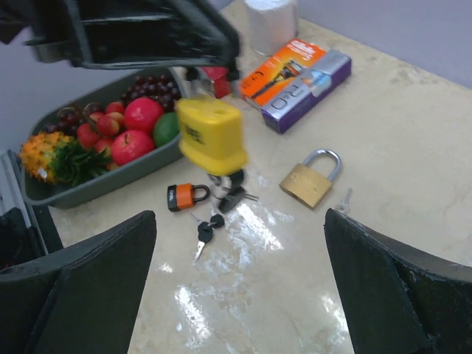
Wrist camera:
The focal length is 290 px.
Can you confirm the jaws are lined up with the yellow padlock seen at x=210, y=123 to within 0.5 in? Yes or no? No
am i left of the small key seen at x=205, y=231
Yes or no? No
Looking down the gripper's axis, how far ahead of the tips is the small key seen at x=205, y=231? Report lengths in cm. About 15.0 cm
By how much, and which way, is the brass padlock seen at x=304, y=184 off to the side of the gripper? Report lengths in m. Right: 0.097 m
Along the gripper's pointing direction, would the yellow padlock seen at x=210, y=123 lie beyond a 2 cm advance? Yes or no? Yes
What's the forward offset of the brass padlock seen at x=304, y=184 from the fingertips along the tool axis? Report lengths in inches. About 7.9 in
